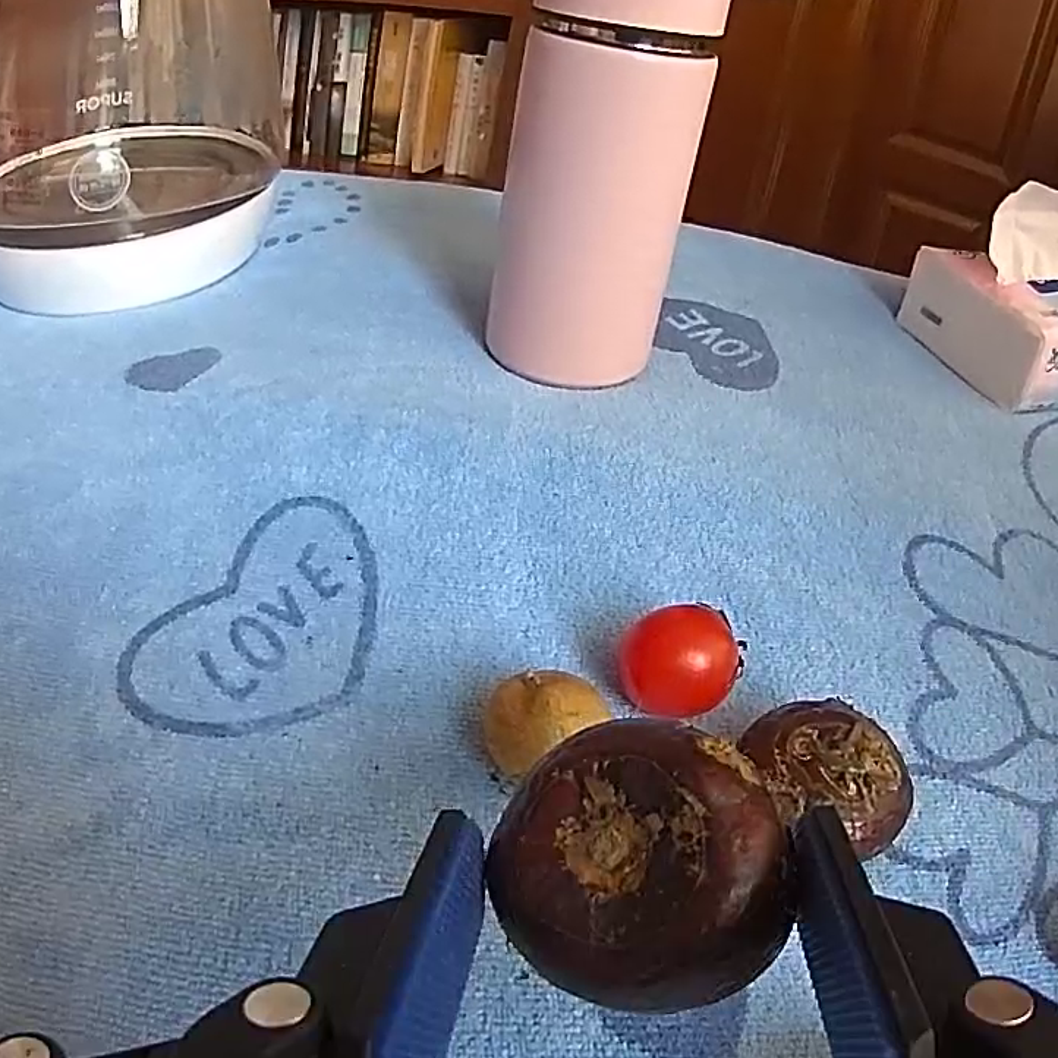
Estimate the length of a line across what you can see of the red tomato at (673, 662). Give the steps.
Real size ≈ 2.9 cm
Opposite edges: (614, 662), (743, 662)
Size in pixels = 743 - 614 = 129 px
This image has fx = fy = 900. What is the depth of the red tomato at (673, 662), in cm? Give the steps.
Depth = focal length * real size / size in pixels = 900 * 2.9 / 129 = 20.2 cm
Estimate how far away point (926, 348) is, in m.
0.425
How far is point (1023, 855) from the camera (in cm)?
19.7
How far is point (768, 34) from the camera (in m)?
1.050
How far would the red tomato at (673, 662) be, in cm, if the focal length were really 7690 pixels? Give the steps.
Depth = focal length * real size / size in pixels = 7690 * 2.9 / 129 = 172.9 cm
